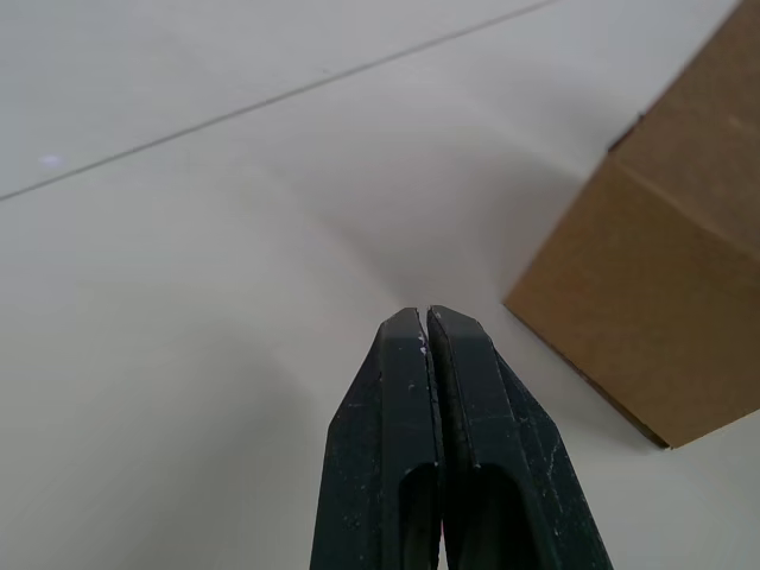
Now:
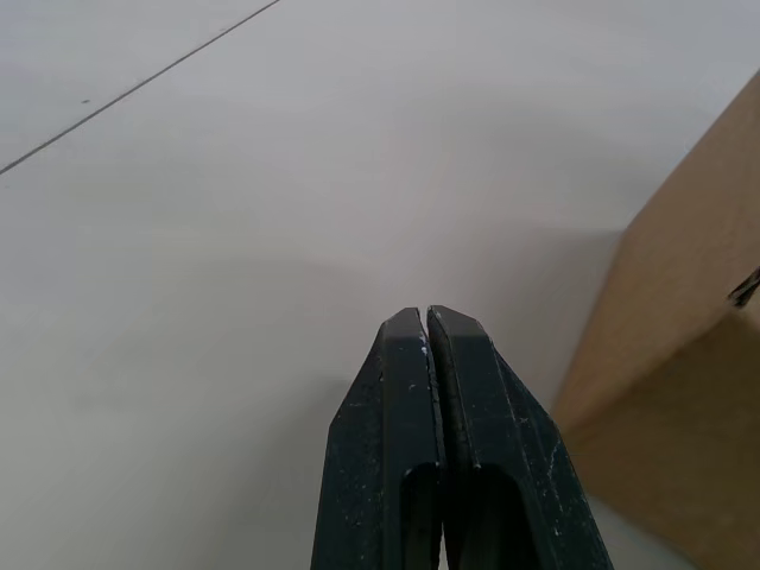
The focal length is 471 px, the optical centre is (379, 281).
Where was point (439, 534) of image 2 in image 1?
on the gripper
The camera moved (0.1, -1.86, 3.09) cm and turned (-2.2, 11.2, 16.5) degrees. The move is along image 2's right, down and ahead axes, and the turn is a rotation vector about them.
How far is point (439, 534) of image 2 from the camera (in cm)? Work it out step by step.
Match in image 1: it moves with the camera, so can't triangulate
Depth ≈ 6.2 cm
